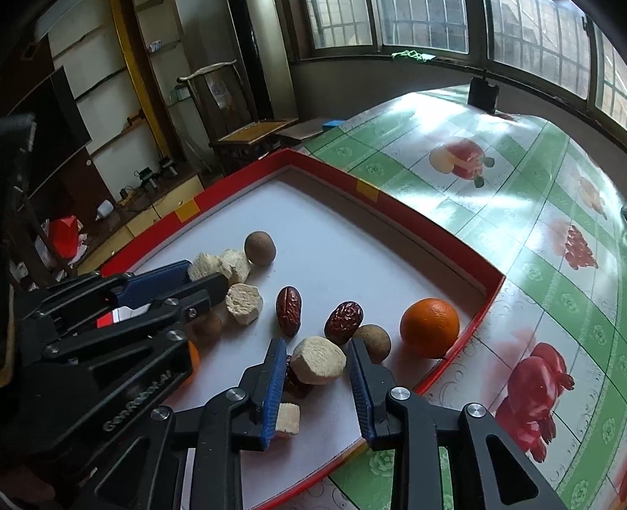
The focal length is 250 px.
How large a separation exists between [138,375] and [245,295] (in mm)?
106

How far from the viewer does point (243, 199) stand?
273mm

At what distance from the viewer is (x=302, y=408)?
124 millimetres

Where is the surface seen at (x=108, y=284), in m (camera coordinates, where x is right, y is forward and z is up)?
(-0.118, 0.110, -0.013)

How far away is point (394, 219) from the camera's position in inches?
8.09

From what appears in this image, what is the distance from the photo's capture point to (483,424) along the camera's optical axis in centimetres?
5.0

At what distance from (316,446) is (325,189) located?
0.745ft

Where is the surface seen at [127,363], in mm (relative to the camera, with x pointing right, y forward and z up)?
(-63, 63, -35)

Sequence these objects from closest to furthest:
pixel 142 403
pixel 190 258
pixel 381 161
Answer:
pixel 142 403, pixel 190 258, pixel 381 161

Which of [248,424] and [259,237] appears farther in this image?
[259,237]

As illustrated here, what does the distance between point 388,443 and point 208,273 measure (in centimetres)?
13.4

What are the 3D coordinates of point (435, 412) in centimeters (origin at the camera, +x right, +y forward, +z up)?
(4.0, 6.3, -4.9)

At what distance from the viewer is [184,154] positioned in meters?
1.628

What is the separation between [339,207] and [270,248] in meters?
0.084

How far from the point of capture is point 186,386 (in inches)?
5.43

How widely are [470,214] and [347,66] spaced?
1605 mm

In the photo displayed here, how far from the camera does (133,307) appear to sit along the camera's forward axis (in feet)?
0.388

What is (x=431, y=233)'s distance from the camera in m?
0.178

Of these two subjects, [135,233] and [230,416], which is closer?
[230,416]

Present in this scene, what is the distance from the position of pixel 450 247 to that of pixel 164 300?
0.185m

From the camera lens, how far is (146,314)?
0.292 ft

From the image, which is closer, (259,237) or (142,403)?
(142,403)

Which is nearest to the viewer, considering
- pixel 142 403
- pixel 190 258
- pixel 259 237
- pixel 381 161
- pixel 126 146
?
pixel 142 403
